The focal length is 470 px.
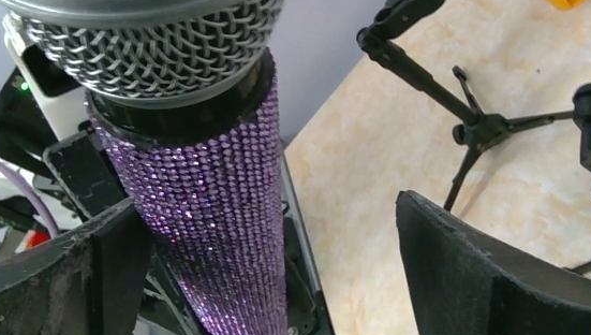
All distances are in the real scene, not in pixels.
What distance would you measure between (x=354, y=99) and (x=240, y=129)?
638 millimetres

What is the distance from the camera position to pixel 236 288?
0.498 ft

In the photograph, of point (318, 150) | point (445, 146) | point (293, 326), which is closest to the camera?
point (445, 146)

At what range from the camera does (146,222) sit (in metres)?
0.126

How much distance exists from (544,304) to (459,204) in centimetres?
42.3

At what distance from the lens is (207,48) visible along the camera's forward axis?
72 mm

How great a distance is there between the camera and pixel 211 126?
0.091 m

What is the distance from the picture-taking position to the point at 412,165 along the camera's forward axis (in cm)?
54.9

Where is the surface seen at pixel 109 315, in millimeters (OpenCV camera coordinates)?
(-44, 35, 110)

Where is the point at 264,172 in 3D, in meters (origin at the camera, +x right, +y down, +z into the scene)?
(-0.008, 0.001, 0.112)

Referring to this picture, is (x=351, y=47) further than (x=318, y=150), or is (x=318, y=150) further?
(x=351, y=47)

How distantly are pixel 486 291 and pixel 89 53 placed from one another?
8.0 cm

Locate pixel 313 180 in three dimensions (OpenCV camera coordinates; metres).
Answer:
(0.027, 0.019, 0.708)

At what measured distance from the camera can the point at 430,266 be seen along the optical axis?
0.390ft

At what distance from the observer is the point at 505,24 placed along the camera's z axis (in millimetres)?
523

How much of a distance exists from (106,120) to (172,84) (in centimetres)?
2.4

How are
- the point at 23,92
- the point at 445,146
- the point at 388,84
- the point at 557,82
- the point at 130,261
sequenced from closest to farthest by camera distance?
the point at 130,261, the point at 23,92, the point at 557,82, the point at 445,146, the point at 388,84

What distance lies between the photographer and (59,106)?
0.255 metres

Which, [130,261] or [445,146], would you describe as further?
[445,146]

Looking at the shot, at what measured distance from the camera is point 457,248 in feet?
0.332

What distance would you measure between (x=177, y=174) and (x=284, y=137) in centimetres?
78.0

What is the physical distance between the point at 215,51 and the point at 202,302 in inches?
4.42
